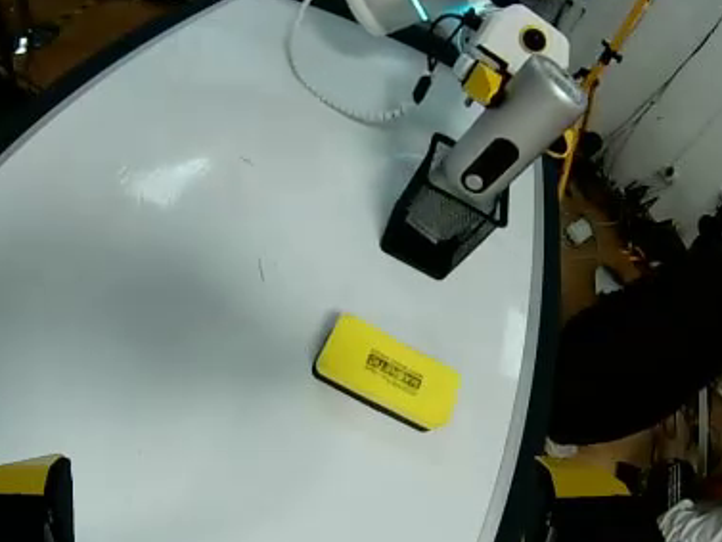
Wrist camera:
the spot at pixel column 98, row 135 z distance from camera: 33.7 centimeters
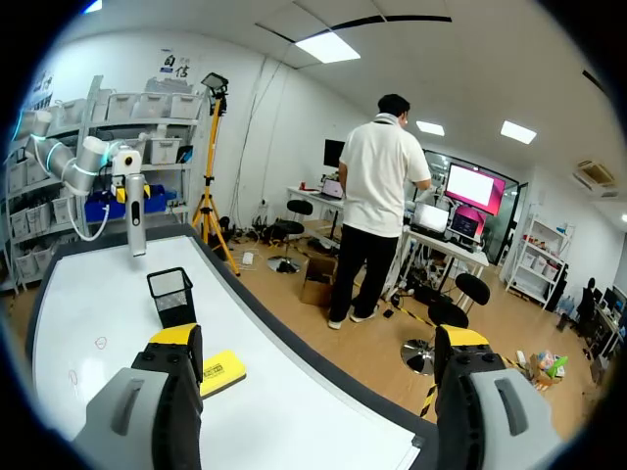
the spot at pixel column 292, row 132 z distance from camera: 296.5 centimeters
